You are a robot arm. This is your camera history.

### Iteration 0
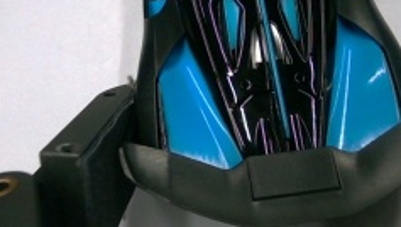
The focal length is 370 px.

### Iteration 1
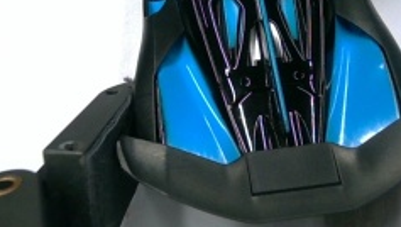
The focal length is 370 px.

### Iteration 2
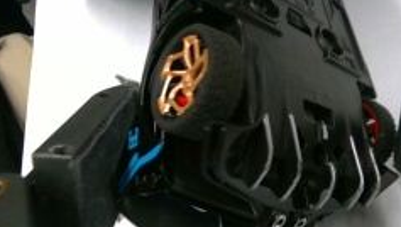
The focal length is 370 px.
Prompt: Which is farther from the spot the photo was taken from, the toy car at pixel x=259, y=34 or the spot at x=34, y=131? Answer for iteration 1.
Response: the spot at x=34, y=131

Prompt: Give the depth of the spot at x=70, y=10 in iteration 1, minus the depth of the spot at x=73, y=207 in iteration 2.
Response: 6.9 cm

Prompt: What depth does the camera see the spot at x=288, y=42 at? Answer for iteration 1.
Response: roughly 7.6 cm

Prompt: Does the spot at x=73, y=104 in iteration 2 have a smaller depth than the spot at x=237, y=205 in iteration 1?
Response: no

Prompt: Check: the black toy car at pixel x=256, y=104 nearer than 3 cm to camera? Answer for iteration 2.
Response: no

